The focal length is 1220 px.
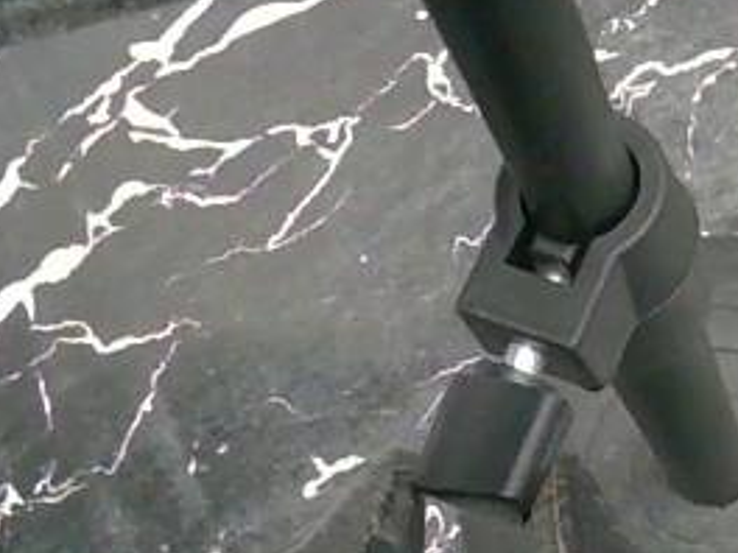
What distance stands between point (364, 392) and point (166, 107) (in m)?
0.106

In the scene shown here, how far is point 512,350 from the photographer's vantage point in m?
0.127

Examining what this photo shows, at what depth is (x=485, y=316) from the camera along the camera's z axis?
0.414 ft

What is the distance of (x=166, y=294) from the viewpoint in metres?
0.325

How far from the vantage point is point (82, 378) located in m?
0.324

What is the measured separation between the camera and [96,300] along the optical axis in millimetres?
331

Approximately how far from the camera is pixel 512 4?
9.4cm

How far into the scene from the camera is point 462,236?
0.300 m

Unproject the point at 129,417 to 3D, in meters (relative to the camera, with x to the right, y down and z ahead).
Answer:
(-0.059, 0.036, 0.314)

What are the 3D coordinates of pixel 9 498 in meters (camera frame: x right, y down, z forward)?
(-0.089, 0.056, 0.319)

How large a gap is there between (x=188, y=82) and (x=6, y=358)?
8.9 cm

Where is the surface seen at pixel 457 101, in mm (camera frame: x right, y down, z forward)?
(24, -45, 315)

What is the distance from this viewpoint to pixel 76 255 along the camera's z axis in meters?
0.339

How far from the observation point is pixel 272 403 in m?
0.302
